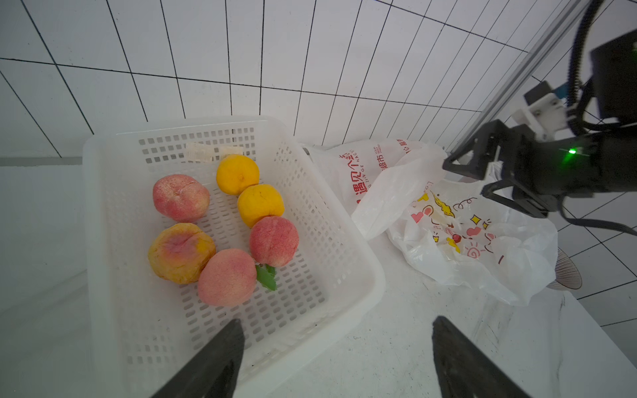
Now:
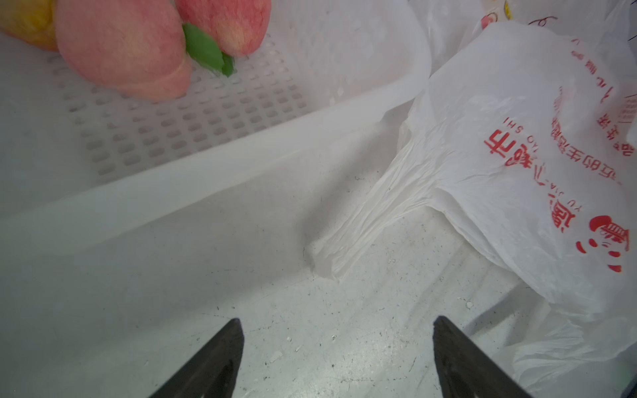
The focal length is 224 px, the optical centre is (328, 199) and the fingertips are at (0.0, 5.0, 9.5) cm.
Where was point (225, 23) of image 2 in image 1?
[275, 258]
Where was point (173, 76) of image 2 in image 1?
[247, 294]
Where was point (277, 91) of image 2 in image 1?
[300, 281]
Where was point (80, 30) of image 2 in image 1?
[213, 286]
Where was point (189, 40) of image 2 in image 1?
[258, 274]
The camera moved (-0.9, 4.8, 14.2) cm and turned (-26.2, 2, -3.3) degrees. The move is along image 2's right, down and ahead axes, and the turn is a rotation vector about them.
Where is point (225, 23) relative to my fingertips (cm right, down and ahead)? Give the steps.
Match in image 1: (275, 258)
Lens distortion: small, but non-square pixels can throw off triangulation
Depth ≈ 16.0 cm
Right of the camera ≈ -7.5 cm
Down from the camera ≈ -11.8 cm
From the fingertips = (right, down, depth) − fingertips = (-7.5, -11.8, 16.0) − (0.0, 5.0, 9.5) = (-7.5, -16.8, 6.5) cm
Between the fingers? no
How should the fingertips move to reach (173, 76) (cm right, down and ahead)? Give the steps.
Match in image 1: (247, 294)
Lens distortion: small, but non-square pixels can throw off triangulation
Depth ≈ 14.4 cm
Right of the camera ≈ -10.1 cm
Down from the camera ≈ -7.4 cm
From the fingertips = (right, down, depth) − fingertips = (-10.1, -7.4, 14.4) − (0.0, 5.0, 9.5) = (-10.1, -12.4, 4.9) cm
Between the fingers? no
